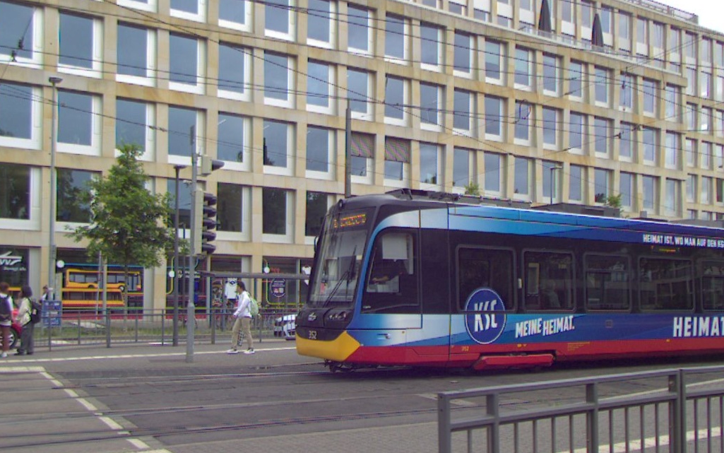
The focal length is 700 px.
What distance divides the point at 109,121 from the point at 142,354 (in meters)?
21.9

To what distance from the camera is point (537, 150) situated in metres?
50.6

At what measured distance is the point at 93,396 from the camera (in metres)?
9.63

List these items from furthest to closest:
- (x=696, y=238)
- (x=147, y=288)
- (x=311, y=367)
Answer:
(x=147, y=288) > (x=696, y=238) > (x=311, y=367)

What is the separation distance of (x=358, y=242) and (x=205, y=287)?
25.0 m

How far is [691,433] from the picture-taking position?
7.31 m

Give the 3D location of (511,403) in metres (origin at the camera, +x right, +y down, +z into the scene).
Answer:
(2.13, 2.42, 9.92)

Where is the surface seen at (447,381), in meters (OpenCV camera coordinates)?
(1.49, 2.62, 12.09)

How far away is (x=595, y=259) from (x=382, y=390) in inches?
320

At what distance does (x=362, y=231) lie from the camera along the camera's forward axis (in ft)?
44.0

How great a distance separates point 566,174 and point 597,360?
37049mm

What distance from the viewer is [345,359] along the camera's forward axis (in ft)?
43.0

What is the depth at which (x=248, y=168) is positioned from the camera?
38376 mm

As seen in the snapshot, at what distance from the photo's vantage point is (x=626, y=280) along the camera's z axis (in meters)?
16.1

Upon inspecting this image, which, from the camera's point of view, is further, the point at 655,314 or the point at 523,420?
the point at 655,314

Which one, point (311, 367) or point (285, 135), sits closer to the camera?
point (311, 367)

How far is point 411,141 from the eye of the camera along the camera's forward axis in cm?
4472

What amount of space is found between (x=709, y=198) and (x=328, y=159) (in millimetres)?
55897

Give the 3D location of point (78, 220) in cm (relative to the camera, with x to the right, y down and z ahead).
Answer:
(-1394, -30, 3365)

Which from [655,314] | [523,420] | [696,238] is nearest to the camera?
[523,420]

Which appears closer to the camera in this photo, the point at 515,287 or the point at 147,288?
the point at 515,287

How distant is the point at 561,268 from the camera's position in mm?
18018

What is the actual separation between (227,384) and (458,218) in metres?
5.33
